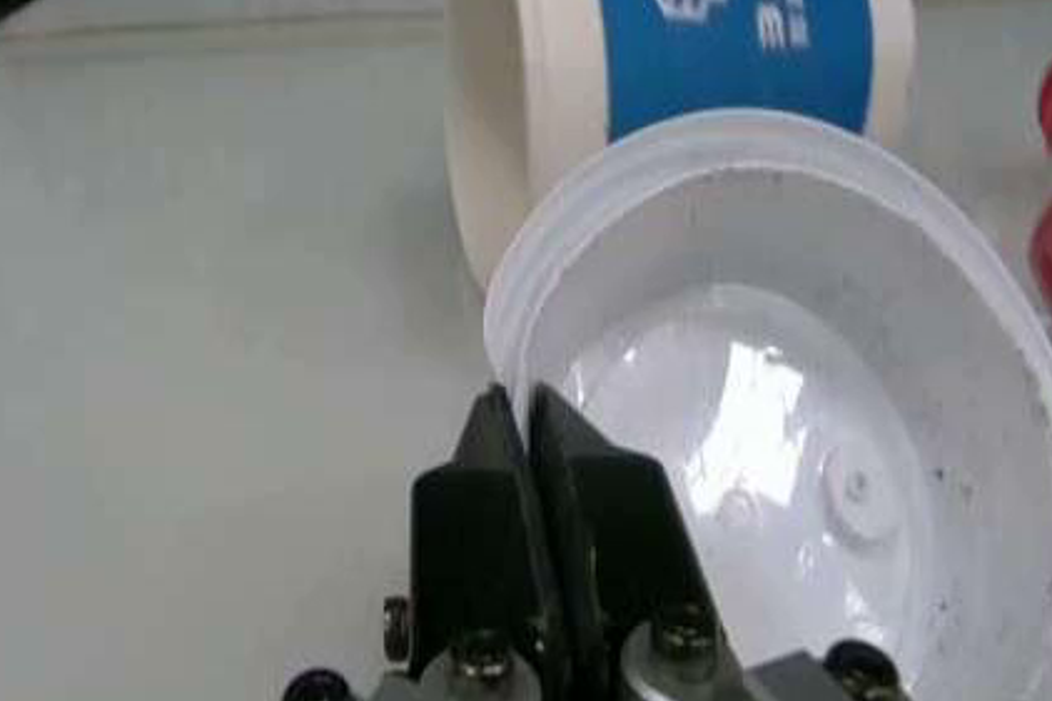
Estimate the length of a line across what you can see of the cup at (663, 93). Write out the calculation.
True size ≈ 13.1 cm
Endpoints: (452, 89), (906, 98)
Size in the image = √((906 - 452)² + (98 - 89)²) = 454 px
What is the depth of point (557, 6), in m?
0.19
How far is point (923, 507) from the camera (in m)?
0.15
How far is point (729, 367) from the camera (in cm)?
16.0
